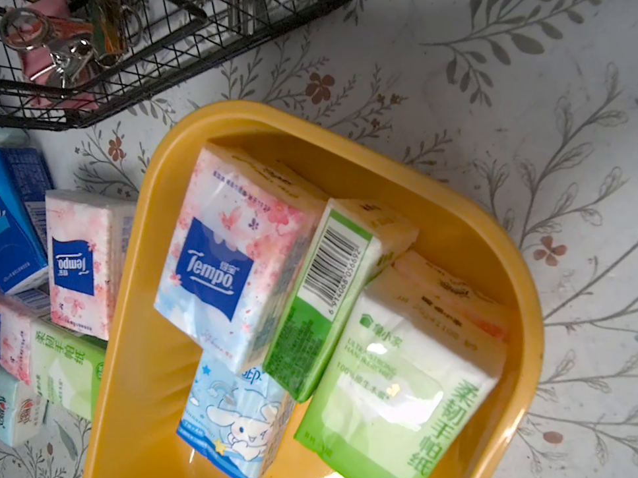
**Question:** To grasp the green-white tissue packet at column 412, row 374, what opening width is needed?
**Answer:** 2.0 inches

**Question:** Determine the length of the green-white tissue packet at column 412, row 374.
**Answer:** 2.9 inches

